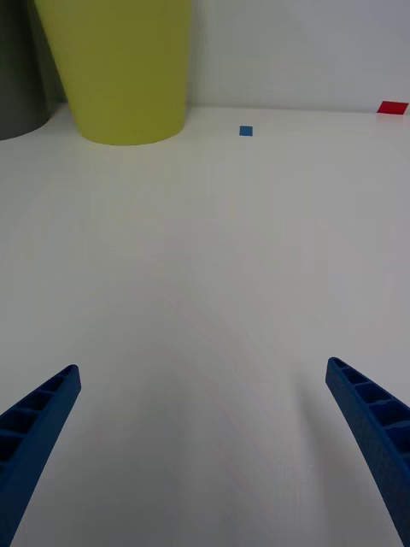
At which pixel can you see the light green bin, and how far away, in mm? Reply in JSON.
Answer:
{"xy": [124, 69], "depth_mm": 379}

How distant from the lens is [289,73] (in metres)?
0.534

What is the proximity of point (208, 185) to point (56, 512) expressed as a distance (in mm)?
312

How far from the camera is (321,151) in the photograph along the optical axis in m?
0.448

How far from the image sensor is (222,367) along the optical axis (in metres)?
0.207

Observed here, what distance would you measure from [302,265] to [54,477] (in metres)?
0.222

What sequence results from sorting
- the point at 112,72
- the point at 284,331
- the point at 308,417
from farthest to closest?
the point at 112,72
the point at 284,331
the point at 308,417

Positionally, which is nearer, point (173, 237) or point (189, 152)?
point (173, 237)

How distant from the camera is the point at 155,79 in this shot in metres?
0.399

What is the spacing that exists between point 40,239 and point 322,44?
1.648 ft

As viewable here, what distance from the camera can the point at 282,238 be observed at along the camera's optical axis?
305mm

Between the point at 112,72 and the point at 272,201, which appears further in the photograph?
the point at 112,72

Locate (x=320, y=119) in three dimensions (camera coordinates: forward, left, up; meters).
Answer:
(0.541, -0.194, 0.255)

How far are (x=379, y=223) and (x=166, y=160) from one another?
253 mm

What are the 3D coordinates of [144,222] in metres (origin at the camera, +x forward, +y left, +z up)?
(0.318, 0.054, 0.050)

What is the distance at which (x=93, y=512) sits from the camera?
151 mm

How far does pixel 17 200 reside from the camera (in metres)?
0.343

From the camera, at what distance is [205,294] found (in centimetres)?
25.2
